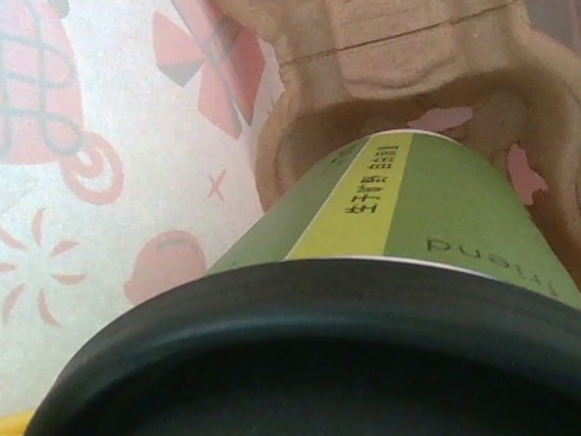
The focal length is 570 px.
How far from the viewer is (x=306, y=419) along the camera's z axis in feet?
0.209

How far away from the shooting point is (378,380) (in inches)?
2.60

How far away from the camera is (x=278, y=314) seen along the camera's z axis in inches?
2.62

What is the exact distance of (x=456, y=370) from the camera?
0.067 metres

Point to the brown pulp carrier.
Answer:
(401, 25)

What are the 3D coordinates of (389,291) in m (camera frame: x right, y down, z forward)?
(0.012, 0.009, 0.067)

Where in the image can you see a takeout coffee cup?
[433,206]

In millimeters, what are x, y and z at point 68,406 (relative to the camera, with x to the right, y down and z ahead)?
(-26, 23, 71)

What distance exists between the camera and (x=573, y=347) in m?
0.063

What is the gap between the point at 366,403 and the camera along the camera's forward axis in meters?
0.064

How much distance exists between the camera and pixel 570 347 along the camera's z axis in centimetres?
6.3

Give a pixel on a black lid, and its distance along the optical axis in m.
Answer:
(387, 428), 0.061 m

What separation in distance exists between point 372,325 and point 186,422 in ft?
0.082

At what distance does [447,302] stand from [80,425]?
47mm

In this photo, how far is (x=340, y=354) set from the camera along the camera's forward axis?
0.070 meters
